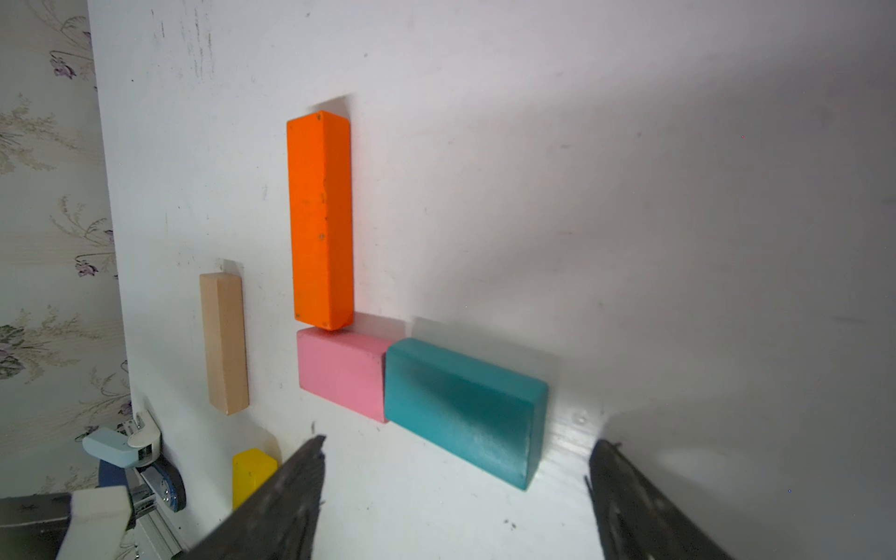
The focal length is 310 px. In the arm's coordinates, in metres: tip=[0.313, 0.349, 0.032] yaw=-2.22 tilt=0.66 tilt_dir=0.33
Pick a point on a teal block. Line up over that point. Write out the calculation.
Teal block: pixel (463, 409)
Spot straight below the gripper: (479, 443)
Offset right in the picture ≈ -0.006 m
Offset up in the picture ≈ 0.009 m
Picture right, in the arm's axes = (cos(yaw), sin(yaw)) = (cos(-2.22), sin(-2.22)) = (-0.605, -0.797)
Picture up, in the arm's axes = (-sin(yaw), cos(yaw)) = (0.797, -0.605)
Move = offset right × picture right + offset up × picture up = -0.006 × (-0.605, -0.797) + 0.009 × (0.797, -0.605) = (0.011, -0.001) m
Goal = tip + move = (0.313, 0.349) + (0.011, -0.001) = (0.324, 0.348) m
Length of the move = √(0.011² + (-0.001)²) = 0.011 m
Lined up before moving (within 0.02 m)? 0.011 < 0.02, so yes
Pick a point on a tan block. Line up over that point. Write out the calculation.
Tan block: pixel (223, 341)
Spot straight below the gripper: (479, 443)
Offset right in the picture ≈ -0.183 m
Offset up in the picture ≈ 0.001 m
Picture right, in the arm's axes = (cos(yaw), sin(yaw)) = (cos(-2.22), sin(-2.22)) = (-0.605, -0.797)
Picture up, in the arm's axes = (-sin(yaw), cos(yaw)) = (0.797, -0.605)
Move = offset right × picture right + offset up × picture up = -0.183 × (-0.605, -0.797) + 0.001 × (0.797, -0.605) = (0.112, 0.145) m
Goal = tip + move = (0.313, 0.349) + (0.112, 0.145) = (0.425, 0.494) m
Length of the move = √(0.112² + 0.145²) = 0.183 m
Lined up before moving (within 0.02 m)? 0.183 ≥ 0.02, so no
